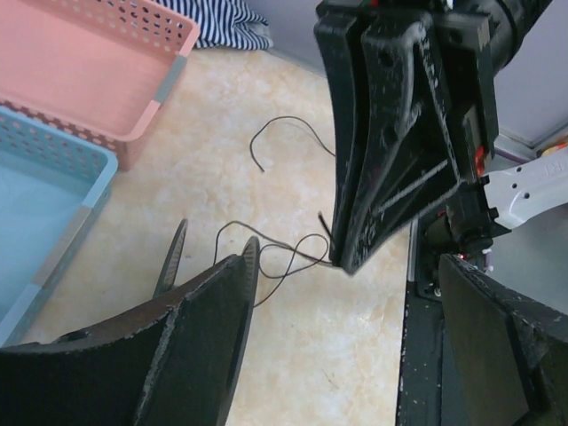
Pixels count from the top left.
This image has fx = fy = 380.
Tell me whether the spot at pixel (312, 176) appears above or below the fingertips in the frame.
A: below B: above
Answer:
B
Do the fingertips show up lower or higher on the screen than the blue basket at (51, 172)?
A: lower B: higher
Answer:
A
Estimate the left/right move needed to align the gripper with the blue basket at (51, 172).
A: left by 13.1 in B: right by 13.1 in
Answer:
A
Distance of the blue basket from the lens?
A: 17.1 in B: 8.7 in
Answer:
A
